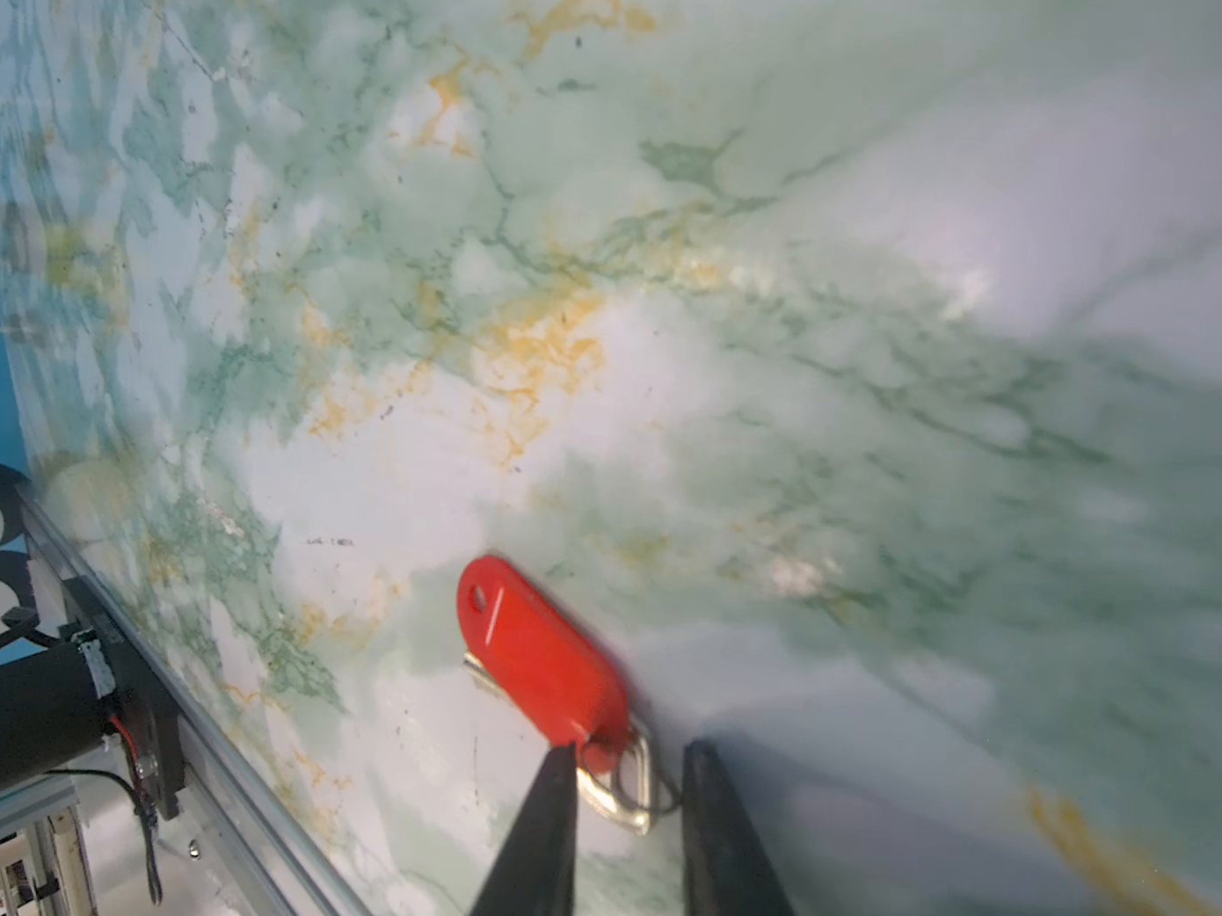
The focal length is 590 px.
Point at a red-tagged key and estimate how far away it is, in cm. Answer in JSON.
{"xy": [549, 669], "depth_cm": 10.9}
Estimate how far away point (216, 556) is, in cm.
23.1
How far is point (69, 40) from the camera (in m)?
0.246
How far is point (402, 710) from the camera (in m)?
0.157
